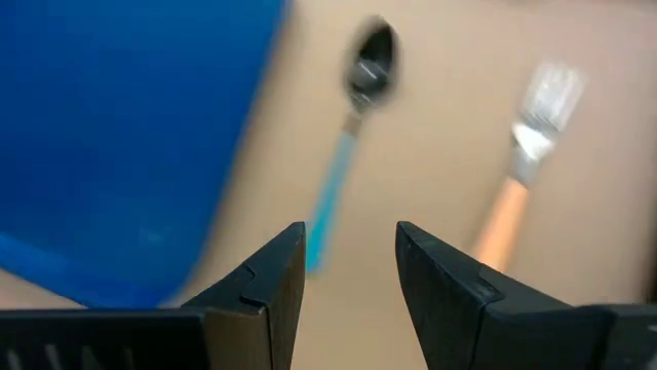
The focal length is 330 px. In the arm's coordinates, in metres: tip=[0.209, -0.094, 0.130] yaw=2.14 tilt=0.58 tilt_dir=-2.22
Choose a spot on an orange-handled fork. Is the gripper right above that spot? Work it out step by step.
Orange-handled fork: at (522, 185)
Where the gripper would land: (387, 245)
Error right in the picture: about 0.108 m
Error up in the picture: about 0.048 m
Picture right, in the arm's axes = (cos(yaw), sin(yaw)) = (cos(2.14), sin(2.14)) = (-0.539, 0.842)
Picture up, in the arm's axes = (-sin(yaw), cos(yaw)) = (-0.842, -0.539)
Move = error right * picture right + error up * picture up = 0.108 * (-0.539, 0.842) + 0.048 * (-0.842, -0.539) = (-0.099, 0.065) m
New position = tip + move = (0.209, -0.094) + (-0.099, 0.065) = (0.110, -0.029) m
Distance to move = sqrt((-0.099)^2 + 0.065^2) = 0.118 m
Lined up (within 0.02 m)? 0.118 >= 0.02, so no
